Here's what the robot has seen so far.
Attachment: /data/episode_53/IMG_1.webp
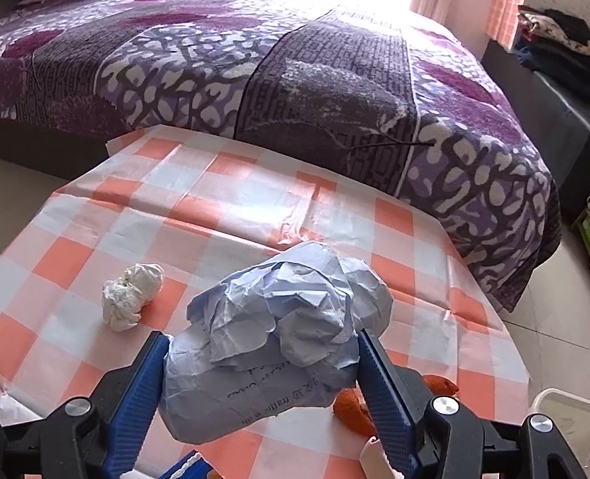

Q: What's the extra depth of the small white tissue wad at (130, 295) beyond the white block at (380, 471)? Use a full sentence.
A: The distance from the camera to the small white tissue wad at (130, 295) exceeds that to the white block at (380, 471) by 5.2 cm.
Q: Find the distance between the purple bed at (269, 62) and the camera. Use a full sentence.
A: The purple bed at (269, 62) appears at a camera distance of 51.8 cm.
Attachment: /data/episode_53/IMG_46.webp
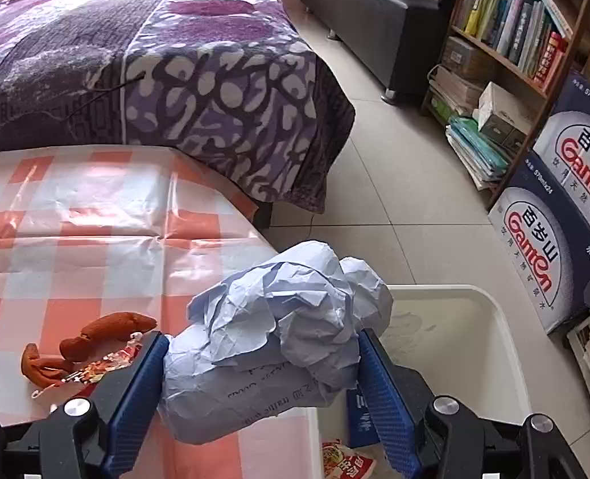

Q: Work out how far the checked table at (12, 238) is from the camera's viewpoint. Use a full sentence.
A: From where the picture was taken, the checked table at (12, 238) is about 27.9 cm away.
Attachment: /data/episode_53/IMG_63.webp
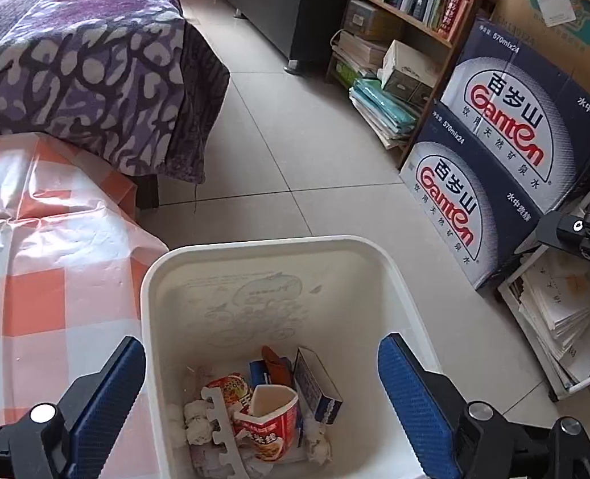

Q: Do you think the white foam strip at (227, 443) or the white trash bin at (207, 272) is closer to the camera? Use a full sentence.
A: Depth-wise, of the white foam strip at (227, 443) and the white trash bin at (207, 272), the nearer is the white trash bin.
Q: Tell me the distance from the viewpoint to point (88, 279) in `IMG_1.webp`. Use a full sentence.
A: The range from the camera to point (88, 279) in `IMG_1.webp` is 30.3 cm.
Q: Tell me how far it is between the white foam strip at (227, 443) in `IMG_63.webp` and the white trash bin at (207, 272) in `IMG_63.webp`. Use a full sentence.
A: The Euclidean distance from the white foam strip at (227, 443) in `IMG_63.webp` to the white trash bin at (207, 272) in `IMG_63.webp` measures 21.1 cm.
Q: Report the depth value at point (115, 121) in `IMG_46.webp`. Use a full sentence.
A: The distance from the camera to point (115, 121) in `IMG_46.webp` is 42.1 cm.
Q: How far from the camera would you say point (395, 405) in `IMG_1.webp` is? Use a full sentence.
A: The z-distance from the camera to point (395, 405) in `IMG_1.webp` is 7.7 cm.
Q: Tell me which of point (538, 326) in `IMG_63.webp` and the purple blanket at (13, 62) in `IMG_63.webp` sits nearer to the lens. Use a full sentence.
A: Between point (538, 326) in `IMG_63.webp` and the purple blanket at (13, 62) in `IMG_63.webp`, the one closer to the camera is the purple blanket at (13, 62) in `IMG_63.webp`.
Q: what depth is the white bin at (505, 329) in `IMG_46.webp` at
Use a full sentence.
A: The photo places the white bin at (505, 329) in `IMG_46.webp` at a depth of 31.1 cm.
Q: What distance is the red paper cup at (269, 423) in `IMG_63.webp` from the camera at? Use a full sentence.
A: Looking through the camera, the red paper cup at (269, 423) in `IMG_63.webp` is about 29.8 cm away.
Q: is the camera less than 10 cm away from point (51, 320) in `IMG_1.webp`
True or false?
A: False
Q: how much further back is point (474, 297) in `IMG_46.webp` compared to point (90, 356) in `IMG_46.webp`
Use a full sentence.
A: The distance from the camera to point (474, 297) in `IMG_46.webp` minus the distance to point (90, 356) in `IMG_46.webp` comes out to 10.9 cm.
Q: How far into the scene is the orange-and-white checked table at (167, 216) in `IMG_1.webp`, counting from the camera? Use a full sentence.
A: Measured from the camera, the orange-and-white checked table at (167, 216) in `IMG_1.webp` is 36.7 cm away.
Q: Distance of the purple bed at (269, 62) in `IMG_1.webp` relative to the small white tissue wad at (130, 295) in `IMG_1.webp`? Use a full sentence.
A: The purple bed at (269, 62) in `IMG_1.webp` lies at a distance from the small white tissue wad at (130, 295) in `IMG_1.webp` of about 42.9 cm.
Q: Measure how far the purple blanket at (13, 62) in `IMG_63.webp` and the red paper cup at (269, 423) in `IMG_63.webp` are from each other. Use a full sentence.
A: The real-world distance between the purple blanket at (13, 62) in `IMG_63.webp` and the red paper cup at (269, 423) in `IMG_63.webp` is approximately 54.0 cm.
